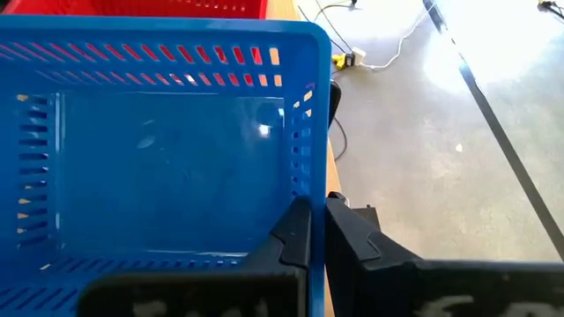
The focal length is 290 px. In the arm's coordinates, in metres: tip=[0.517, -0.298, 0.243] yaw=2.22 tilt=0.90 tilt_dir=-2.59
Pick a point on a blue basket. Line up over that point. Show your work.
Blue basket: at (163, 110)
Where the gripper would land: (317, 208)
Error right in the picture ≈ -0.079 m
Error up in the picture ≈ 0.066 m
Picture right, in the arm's axes = (cos(yaw), sin(yaw)) = (cos(2.22), sin(2.22)) = (-0.605, 0.797)
Picture up, in the arm's axes = (-sin(yaw), cos(yaw)) = (-0.797, -0.605)
Move = error right · picture right + error up · picture up = -0.079 · (-0.605, 0.797) + 0.066 · (-0.797, -0.605) = (-0.005, -0.103) m
Target = tip + move = (0.517, -0.298) + (-0.005, -0.103) = (0.512, -0.401) m
Length of the move = √((-0.005)² + (-0.103)²) = 0.103 m
Lined up to begin with (within 0.02 m)? 0.103 ≥ 0.02, so no
